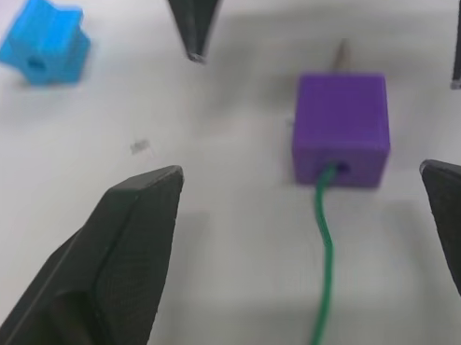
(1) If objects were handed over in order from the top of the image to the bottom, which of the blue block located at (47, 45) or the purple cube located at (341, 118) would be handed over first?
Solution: the blue block
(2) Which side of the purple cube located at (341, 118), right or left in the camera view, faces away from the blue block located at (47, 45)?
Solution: right
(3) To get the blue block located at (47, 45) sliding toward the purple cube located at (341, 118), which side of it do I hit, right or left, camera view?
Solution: left
